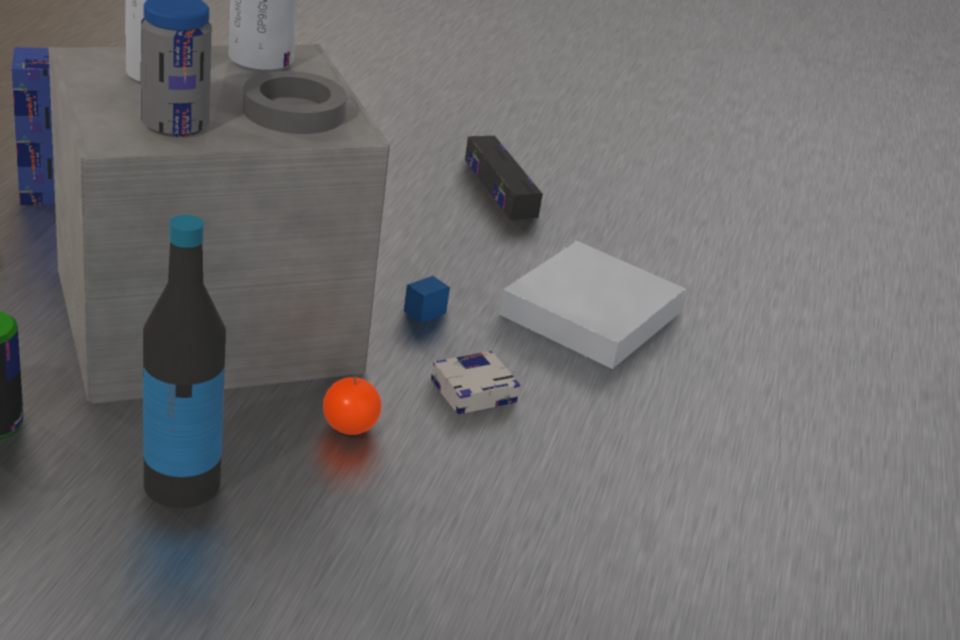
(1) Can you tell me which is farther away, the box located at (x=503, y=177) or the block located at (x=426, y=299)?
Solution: the box
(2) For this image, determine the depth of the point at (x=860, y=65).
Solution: 2.67 metres
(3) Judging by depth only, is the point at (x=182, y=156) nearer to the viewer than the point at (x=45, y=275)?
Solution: yes
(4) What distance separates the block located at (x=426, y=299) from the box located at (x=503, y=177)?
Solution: 0.37 metres
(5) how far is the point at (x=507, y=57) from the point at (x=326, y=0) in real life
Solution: 0.40 metres
